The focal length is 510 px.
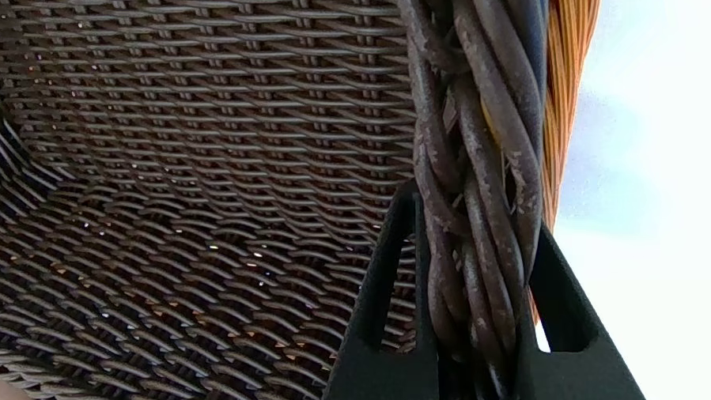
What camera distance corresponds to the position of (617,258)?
0.26 meters

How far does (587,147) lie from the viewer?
244mm

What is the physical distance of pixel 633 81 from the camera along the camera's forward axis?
223mm

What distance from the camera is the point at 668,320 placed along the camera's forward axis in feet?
0.85

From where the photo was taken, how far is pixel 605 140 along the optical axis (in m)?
0.24

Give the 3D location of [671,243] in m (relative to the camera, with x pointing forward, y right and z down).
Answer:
(0.243, 0.161, 0.022)

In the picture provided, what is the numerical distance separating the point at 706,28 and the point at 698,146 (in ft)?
0.17

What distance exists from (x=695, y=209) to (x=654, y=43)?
82mm

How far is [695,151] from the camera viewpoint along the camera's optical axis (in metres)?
0.22

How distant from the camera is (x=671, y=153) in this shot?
22.7cm

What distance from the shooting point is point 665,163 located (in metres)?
0.23

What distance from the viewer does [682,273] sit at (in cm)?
24.6

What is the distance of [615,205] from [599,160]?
2.5cm

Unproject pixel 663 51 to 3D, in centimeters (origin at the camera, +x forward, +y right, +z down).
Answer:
(21.3, 13.6, -6.6)

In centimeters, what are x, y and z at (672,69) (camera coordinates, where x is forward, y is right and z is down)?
(21.4, 14.1, -5.8)
